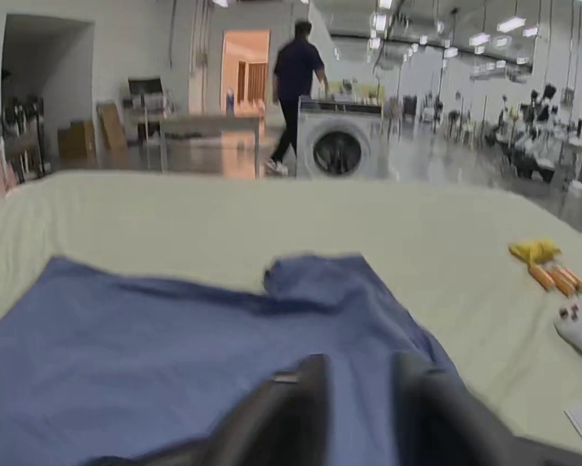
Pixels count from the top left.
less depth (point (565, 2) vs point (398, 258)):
point (398, 258)
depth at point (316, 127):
2.1 meters
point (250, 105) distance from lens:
7.4 meters
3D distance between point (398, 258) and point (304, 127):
1.8 meters
